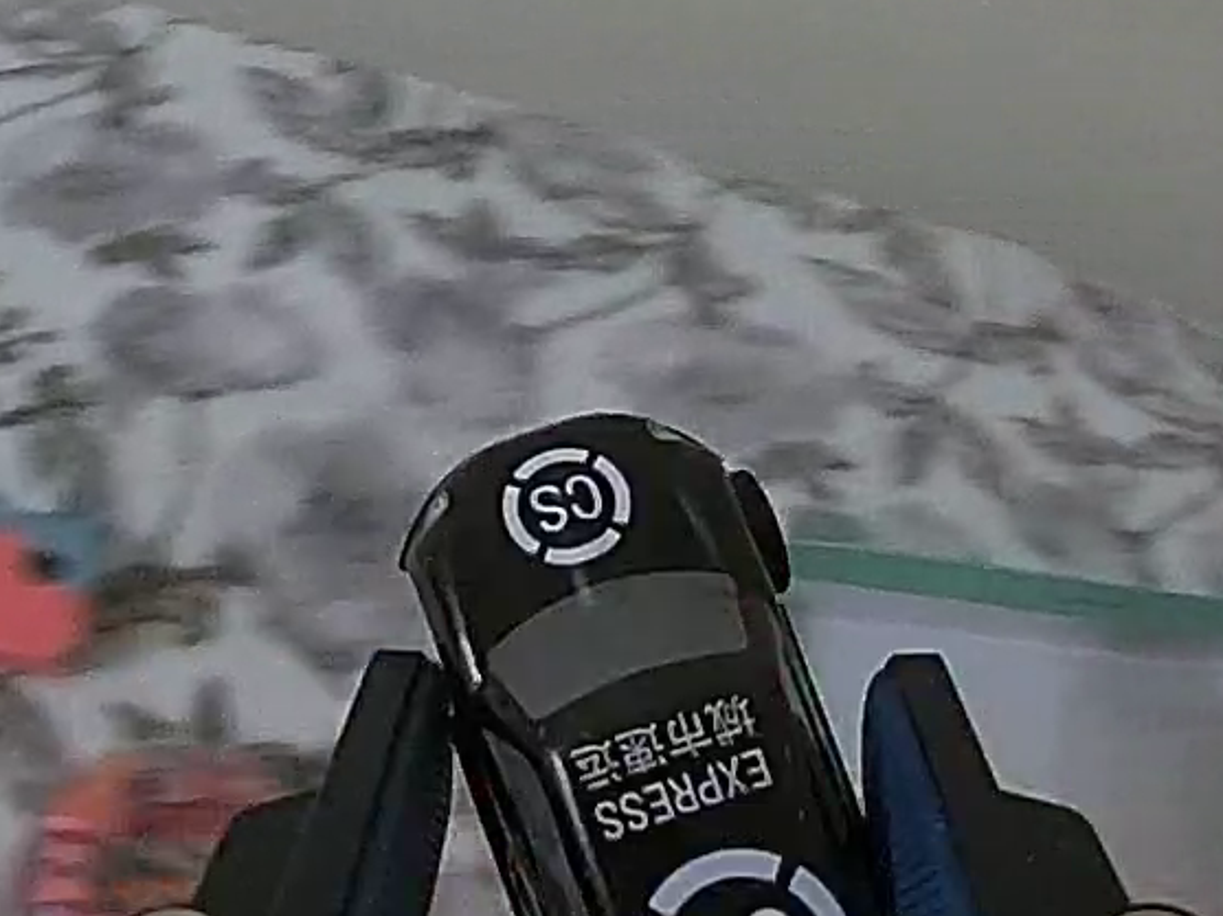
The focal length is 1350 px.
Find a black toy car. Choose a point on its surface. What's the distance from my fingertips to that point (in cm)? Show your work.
Where the fingertips would meet: at (641, 699), depth ~ 13.1 cm
Black toy car: at (644, 736), depth ~ 10.8 cm
Ahead = object depth - fingertip depth = 10.8 - 13.1 = -2.3 cm
Right of the fingertips ~ 0.0 cm
Down from the fingertips ~ -0.3 cm
Distance = sqrt(ahead**2 + right**2 + down**2) = sqrt((-2.3)**2 + 0.0**2 + (-0.3)**2) = 2.3 cm
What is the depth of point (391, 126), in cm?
47.2
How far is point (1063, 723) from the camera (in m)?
0.371
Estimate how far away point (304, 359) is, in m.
0.395
